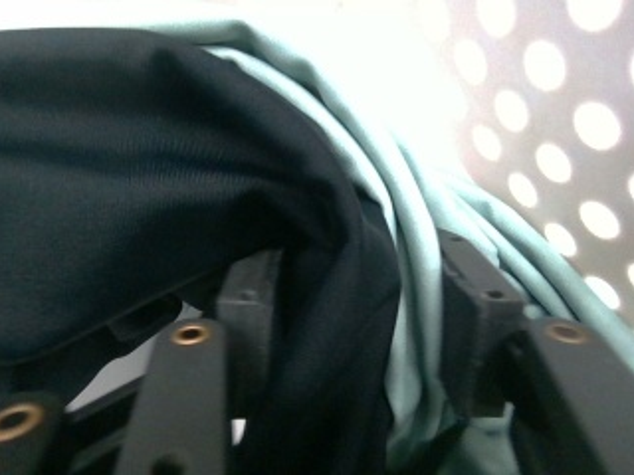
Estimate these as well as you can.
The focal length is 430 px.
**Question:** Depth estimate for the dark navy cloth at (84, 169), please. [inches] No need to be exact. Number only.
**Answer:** 3

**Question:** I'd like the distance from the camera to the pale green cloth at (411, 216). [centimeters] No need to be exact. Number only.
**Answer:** 8

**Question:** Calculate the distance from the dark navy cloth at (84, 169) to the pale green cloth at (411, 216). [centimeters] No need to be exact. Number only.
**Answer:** 6

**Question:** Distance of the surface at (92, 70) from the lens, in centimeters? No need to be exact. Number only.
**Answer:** 7

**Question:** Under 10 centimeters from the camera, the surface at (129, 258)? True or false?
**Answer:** true

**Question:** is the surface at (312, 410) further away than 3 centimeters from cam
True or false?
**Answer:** true

